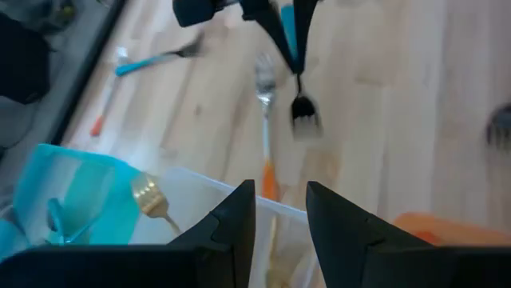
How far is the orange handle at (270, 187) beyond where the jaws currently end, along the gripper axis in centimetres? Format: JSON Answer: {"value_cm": 18.1}
